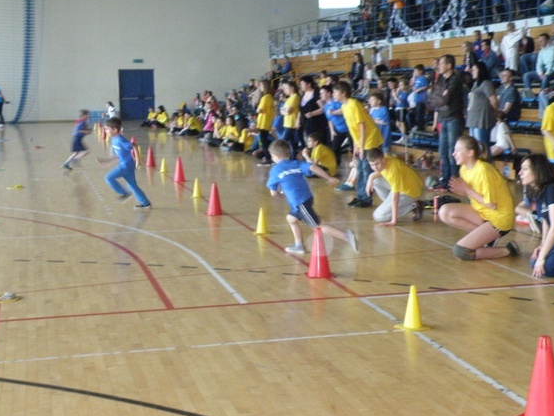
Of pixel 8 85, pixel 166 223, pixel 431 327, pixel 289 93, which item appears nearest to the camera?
pixel 431 327

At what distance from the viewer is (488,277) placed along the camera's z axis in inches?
308

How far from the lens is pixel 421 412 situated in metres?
4.62

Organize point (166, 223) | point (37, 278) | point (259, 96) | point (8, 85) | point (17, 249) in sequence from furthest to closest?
point (8, 85) > point (259, 96) > point (166, 223) > point (17, 249) > point (37, 278)

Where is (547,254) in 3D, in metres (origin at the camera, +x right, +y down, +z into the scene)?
(2.47, 0.42, 7.56)

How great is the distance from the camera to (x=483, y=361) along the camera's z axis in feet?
17.9

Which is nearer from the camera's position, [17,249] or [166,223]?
[17,249]

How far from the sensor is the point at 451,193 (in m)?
13.4

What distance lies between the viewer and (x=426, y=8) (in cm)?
2431

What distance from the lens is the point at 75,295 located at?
7294 millimetres

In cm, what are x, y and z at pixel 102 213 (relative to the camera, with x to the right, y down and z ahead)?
(-250, 8, 1183)

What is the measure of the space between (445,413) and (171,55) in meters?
34.3

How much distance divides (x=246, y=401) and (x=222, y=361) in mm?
736

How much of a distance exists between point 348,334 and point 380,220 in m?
4.97

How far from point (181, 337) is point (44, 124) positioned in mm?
30958

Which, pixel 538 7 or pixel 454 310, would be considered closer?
pixel 454 310

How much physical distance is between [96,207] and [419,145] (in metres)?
8.59

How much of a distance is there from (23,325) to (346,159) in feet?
44.8

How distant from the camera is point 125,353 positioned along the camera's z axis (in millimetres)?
5680

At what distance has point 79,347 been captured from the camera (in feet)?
19.1

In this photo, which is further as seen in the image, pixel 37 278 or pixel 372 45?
pixel 372 45

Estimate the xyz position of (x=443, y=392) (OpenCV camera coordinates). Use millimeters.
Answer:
(985, 1092, 4911)

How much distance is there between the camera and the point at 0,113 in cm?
3370
